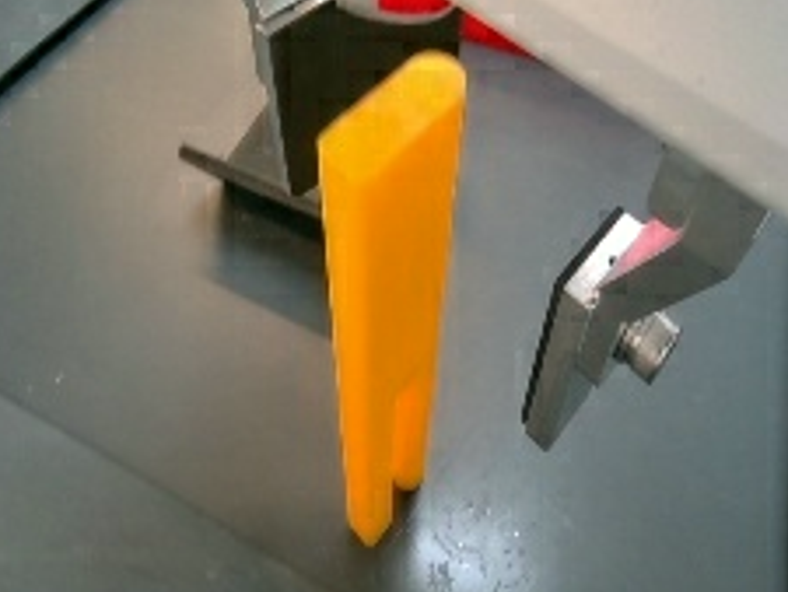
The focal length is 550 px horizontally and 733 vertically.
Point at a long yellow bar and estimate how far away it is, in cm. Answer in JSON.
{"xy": [390, 169], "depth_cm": 11.6}
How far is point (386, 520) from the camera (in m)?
0.23
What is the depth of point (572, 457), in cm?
25.5
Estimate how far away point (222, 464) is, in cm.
25.0
